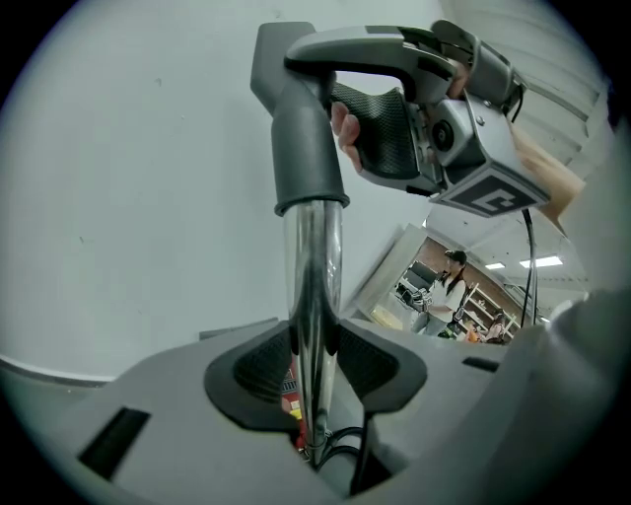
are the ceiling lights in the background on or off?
they're on
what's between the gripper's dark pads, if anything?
there's a shiny chrome tube with a dark grey handle between the pads.
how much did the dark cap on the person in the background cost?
i can't tell what the cap cost from a photo.
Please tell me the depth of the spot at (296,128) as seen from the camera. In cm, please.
It's 8.5 cm away.
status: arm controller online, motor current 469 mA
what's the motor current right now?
the motor current is 469 mA.
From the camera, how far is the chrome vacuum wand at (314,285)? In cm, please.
Somewhere near 9.3 cm.
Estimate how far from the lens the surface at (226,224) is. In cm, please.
Roughly 23.6 cm.
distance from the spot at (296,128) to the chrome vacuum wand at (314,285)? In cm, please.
Just about 10.8 cm.
